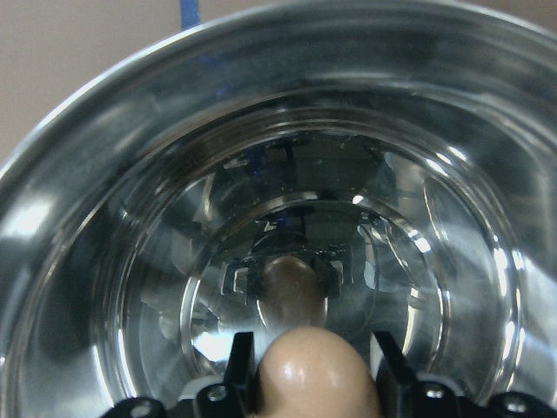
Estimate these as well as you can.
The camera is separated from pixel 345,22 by 10.2 centimetres.
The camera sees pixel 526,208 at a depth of 15.2 centimetres.
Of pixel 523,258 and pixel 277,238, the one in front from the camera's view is pixel 523,258.
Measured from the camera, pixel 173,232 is 16.8 centimetres away.
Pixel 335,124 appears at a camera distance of 15.6 centimetres.
